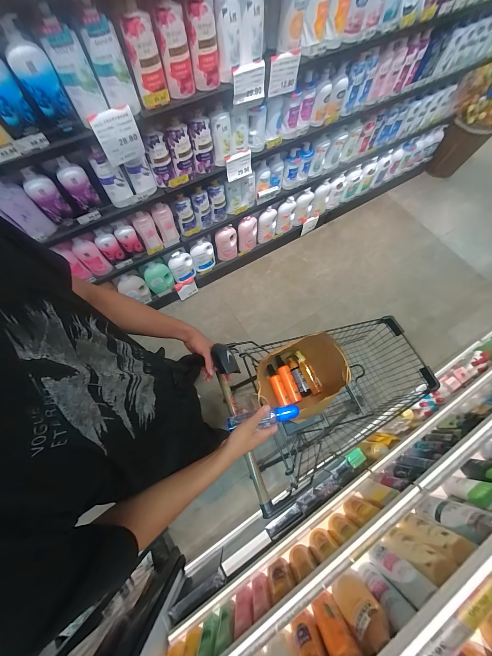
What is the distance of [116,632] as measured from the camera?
28.26 inches

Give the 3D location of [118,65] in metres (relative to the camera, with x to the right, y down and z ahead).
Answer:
(-0.403, -0.831, 0.778)

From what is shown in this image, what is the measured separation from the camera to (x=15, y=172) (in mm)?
888

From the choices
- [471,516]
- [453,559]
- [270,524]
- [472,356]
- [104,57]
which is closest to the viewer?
[453,559]

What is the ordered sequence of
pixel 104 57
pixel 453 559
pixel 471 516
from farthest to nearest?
pixel 104 57, pixel 471 516, pixel 453 559

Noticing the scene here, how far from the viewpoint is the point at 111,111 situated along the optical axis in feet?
2.773

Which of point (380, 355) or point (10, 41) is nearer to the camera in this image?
point (10, 41)

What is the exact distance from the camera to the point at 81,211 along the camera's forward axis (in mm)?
1063

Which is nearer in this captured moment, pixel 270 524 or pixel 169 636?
pixel 169 636

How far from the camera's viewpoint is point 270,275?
191.2 centimetres

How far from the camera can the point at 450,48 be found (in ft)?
5.390

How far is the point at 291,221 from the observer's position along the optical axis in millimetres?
1881

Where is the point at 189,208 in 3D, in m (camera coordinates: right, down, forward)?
(-0.313, -0.664, 1.362)

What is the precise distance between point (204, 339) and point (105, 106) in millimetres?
895

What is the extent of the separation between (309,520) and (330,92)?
2018 mm

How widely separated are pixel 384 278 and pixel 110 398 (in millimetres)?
2152

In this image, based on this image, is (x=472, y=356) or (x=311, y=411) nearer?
(x=311, y=411)

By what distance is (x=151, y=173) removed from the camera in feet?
3.612

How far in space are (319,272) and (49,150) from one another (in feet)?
5.530

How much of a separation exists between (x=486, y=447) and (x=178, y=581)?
1.279 metres

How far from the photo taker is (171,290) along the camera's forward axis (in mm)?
1722

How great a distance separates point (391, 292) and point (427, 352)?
0.511 m

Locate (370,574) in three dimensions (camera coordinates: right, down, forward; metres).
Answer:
(0.301, 0.594, 0.592)
